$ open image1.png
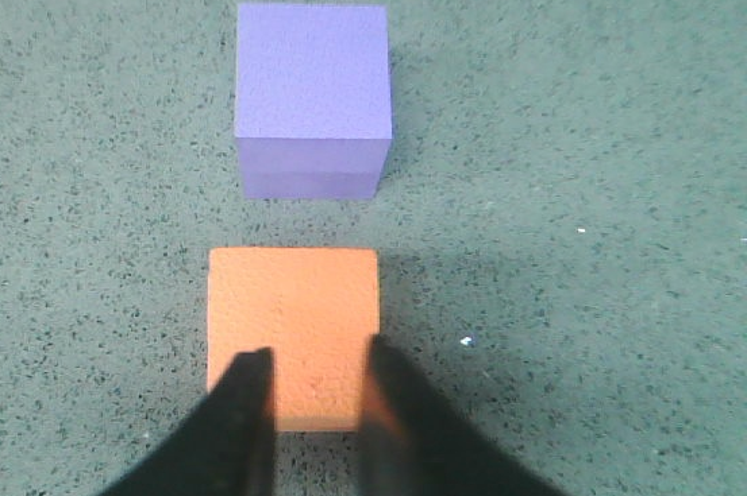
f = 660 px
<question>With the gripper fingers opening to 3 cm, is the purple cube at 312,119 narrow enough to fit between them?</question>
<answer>Nope.</answer>
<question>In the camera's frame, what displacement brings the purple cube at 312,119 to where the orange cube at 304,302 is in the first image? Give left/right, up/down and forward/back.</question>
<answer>Left by 0.3 cm; down by 6.8 cm; back by 2.4 cm.</answer>
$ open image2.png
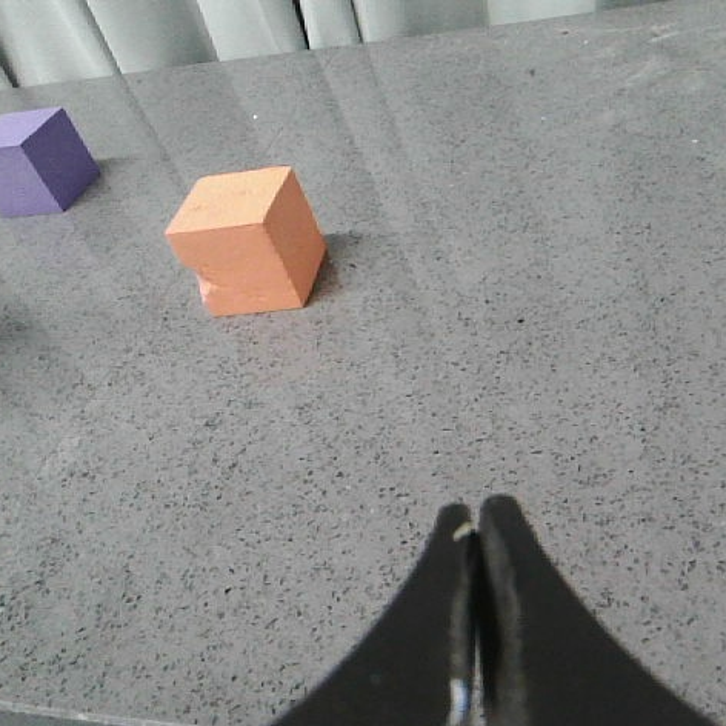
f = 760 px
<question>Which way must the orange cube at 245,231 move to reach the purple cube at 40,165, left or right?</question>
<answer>Left.</answer>
